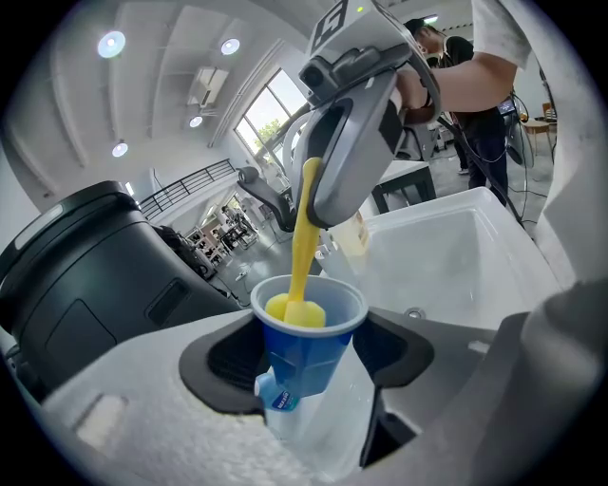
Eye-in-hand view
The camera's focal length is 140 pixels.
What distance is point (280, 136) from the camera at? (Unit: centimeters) 434.0cm
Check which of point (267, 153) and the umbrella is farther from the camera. No umbrella in this image
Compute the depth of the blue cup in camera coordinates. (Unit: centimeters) 7.0cm
